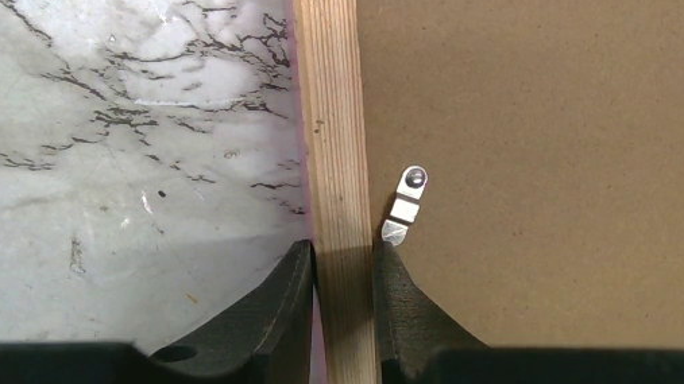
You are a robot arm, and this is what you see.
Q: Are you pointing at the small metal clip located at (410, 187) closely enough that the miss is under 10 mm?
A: no
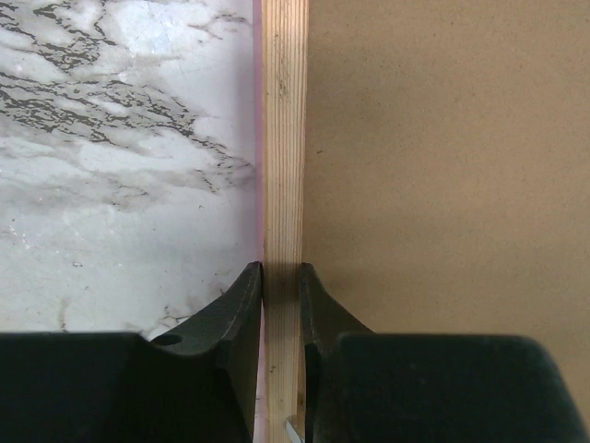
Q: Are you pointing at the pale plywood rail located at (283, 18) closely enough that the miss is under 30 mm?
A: no
